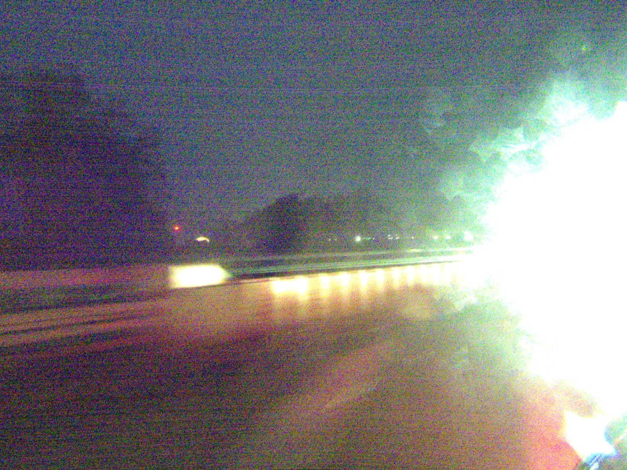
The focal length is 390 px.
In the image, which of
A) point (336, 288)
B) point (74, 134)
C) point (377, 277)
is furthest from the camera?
point (74, 134)

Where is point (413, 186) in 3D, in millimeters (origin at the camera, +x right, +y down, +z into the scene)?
(628, -294, 2446)

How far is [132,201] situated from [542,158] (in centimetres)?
5180

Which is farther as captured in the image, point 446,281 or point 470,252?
point 470,252

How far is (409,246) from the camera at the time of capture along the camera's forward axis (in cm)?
1977

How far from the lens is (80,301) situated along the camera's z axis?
619 cm

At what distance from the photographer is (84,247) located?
2574 centimetres

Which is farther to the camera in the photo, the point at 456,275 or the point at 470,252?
the point at 470,252

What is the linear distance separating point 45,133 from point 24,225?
10.6 meters

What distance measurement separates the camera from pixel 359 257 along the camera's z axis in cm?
1957

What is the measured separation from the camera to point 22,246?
839 inches

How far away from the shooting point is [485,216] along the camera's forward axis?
12.8 metres

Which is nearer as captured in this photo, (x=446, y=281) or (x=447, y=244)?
(x=446, y=281)

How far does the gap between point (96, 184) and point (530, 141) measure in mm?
40536

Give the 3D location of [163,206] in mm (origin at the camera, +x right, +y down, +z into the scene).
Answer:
(-20655, -3751, 53484)

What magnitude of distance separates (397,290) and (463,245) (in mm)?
16493

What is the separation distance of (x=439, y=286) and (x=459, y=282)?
0.45 metres

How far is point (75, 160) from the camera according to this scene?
31.5 meters

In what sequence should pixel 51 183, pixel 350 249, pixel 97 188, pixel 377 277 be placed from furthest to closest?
pixel 97 188, pixel 51 183, pixel 350 249, pixel 377 277

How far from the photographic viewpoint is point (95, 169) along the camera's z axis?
124 ft

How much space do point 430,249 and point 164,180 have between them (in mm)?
39070

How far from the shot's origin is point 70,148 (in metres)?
29.0

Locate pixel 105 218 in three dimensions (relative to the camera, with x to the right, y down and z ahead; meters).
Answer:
(-21.82, -1.70, 40.68)
